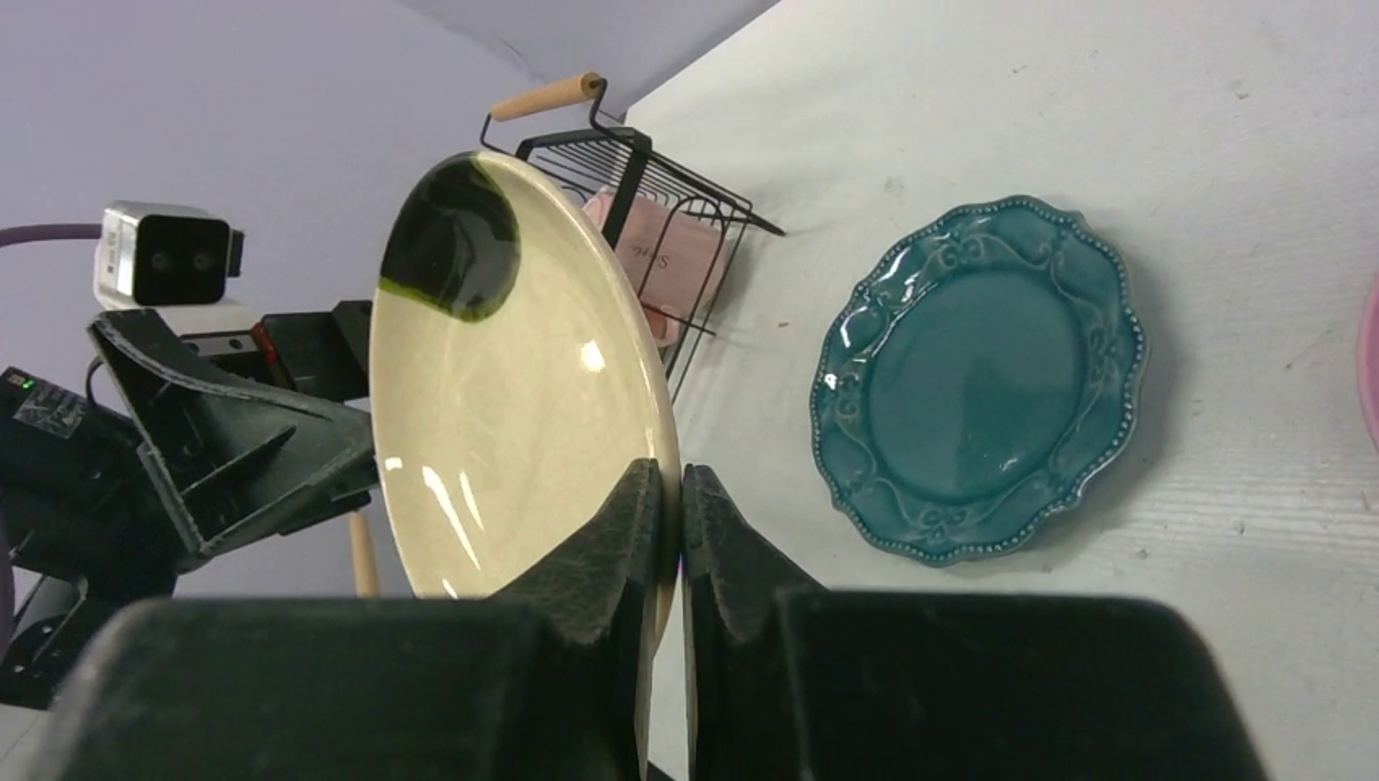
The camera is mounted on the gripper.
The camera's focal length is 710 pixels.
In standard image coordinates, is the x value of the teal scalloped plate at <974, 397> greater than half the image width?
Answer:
Yes.
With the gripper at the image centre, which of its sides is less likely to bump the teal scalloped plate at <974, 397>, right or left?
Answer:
Left.
